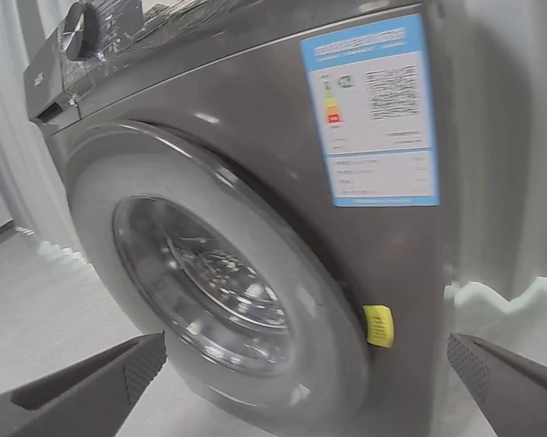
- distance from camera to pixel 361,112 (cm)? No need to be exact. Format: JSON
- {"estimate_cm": 15}
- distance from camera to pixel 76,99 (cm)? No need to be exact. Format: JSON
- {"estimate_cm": 30}
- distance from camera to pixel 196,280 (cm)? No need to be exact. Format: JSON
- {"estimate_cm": 56}
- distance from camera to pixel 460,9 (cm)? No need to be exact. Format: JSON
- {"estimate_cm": 46}
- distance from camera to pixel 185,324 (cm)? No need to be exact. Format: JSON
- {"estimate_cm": 52}
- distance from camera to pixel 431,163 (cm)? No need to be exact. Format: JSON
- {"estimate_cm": 15}
